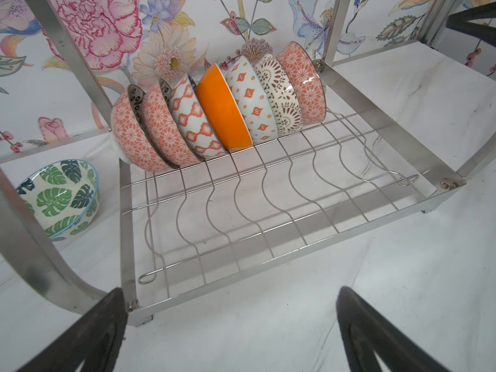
What is the fingertip distance to the green leaf bowl at (x=60, y=197)?
Answer:
14.0 inches
Give the along-axis distance from the fingertip plane to the orange bowl at (x=224, y=108).
Answer:
7.8 inches
Along the hand's up/down axis, how far is the orange bowl at (x=224, y=108) from the gripper's pointing line?
Answer:
up 1.7 inches
Which direction and how far sideways to align the fingertips with the orange bowl at (x=224, y=108)?
Answer:
left 0.4 inches
